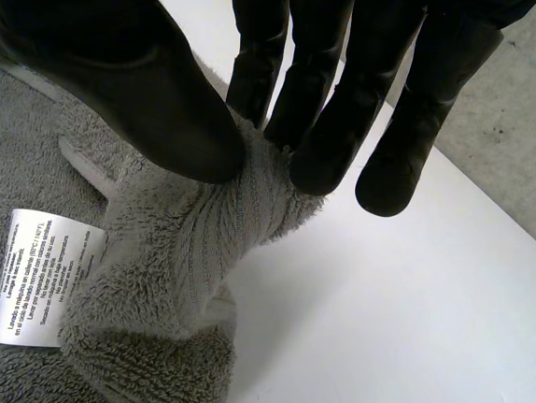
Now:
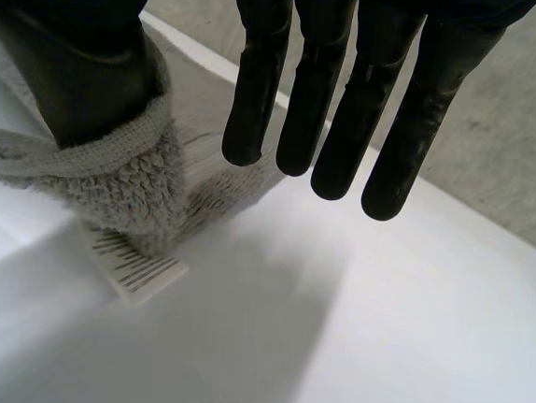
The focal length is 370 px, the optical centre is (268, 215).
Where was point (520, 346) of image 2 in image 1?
out of view
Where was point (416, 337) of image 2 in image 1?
out of view
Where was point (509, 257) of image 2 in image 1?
out of view
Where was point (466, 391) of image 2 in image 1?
out of view
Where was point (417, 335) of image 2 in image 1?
out of view
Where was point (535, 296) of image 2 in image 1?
out of view
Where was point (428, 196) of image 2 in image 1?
out of view
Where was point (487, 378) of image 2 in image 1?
out of view
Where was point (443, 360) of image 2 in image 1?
out of view
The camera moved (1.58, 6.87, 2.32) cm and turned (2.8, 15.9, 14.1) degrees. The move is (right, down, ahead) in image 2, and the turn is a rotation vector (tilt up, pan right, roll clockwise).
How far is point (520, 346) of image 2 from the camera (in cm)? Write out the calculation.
Match in image 1: out of view, so can't triangulate
Estimated depth ≈ 25.9 cm
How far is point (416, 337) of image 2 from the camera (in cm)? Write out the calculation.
Match in image 1: out of view, so can't triangulate
Estimated depth ≈ 20.9 cm
